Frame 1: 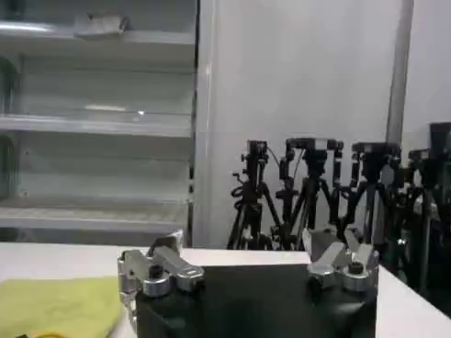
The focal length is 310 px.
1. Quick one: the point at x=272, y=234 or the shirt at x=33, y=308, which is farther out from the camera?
point at x=272, y=234
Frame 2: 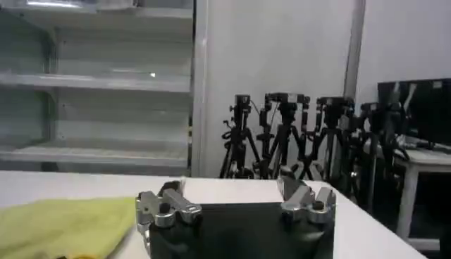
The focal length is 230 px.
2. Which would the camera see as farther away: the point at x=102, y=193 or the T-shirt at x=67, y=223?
point at x=102, y=193
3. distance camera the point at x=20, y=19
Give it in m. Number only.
1.21
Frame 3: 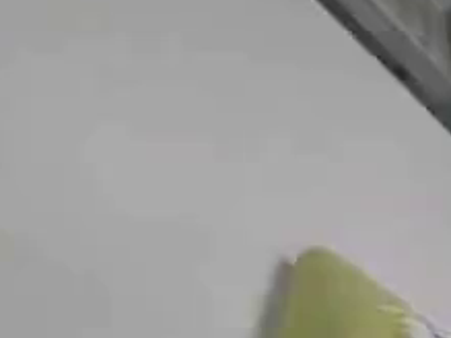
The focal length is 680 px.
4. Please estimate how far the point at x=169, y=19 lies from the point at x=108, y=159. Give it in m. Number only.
0.13
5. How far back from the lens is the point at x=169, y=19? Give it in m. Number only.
0.35
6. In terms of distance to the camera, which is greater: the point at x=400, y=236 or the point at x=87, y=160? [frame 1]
point at x=87, y=160
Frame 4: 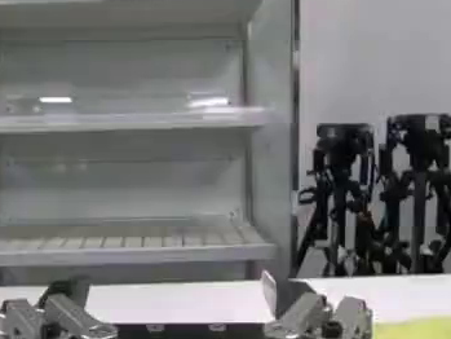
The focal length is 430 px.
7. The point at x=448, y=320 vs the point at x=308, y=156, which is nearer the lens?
point at x=448, y=320
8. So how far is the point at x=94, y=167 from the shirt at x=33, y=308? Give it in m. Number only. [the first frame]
1.17
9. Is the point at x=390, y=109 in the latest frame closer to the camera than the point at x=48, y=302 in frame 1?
no
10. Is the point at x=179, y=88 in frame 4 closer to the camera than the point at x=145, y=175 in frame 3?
no
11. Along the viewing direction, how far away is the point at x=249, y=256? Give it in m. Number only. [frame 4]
1.16
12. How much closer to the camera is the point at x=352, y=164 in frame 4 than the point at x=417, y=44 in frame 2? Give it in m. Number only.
0.38
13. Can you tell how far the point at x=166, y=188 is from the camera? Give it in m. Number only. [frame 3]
0.26
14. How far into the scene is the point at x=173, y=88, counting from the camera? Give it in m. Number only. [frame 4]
1.54
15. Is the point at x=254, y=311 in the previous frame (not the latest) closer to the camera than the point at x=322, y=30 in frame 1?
yes
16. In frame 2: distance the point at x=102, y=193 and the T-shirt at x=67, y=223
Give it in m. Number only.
0.17
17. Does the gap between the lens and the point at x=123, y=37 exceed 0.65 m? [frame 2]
yes
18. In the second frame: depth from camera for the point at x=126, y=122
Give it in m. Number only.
1.47
